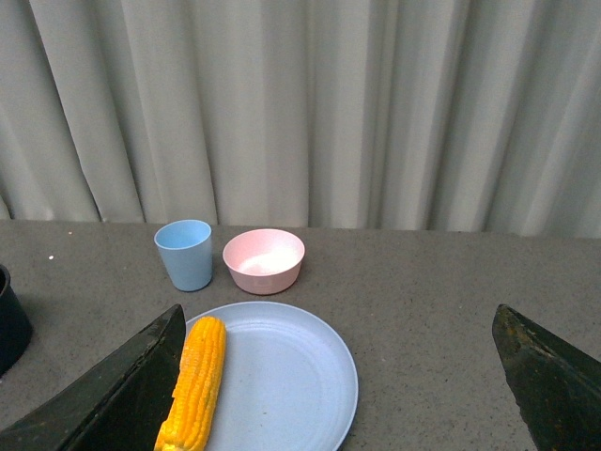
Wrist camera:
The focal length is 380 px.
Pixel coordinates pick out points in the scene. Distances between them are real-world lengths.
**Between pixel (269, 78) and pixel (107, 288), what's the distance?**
39.3 centimetres.

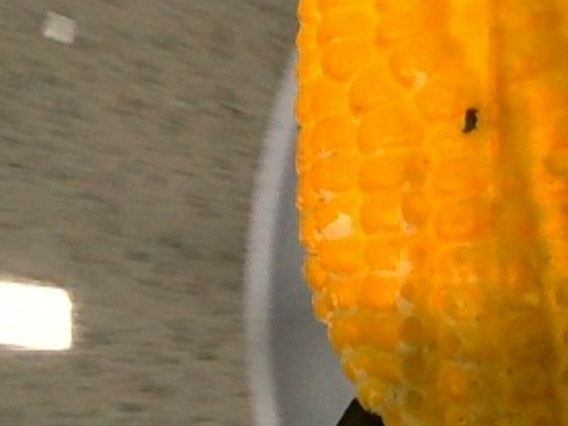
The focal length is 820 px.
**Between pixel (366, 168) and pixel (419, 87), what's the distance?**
0.9 centimetres.

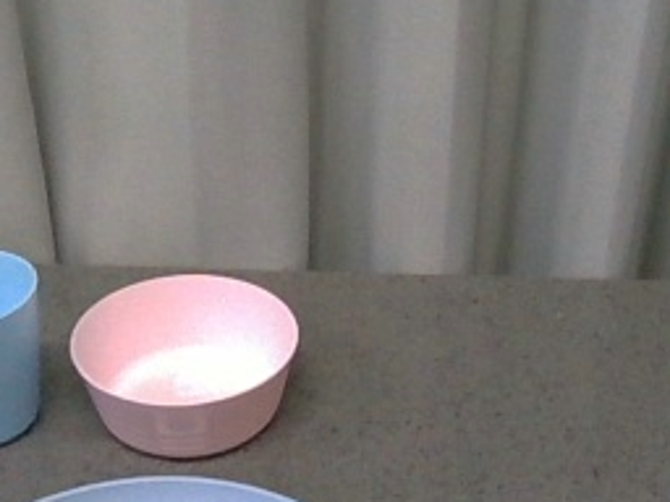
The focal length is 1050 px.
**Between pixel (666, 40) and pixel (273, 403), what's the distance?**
32.0 centimetres.

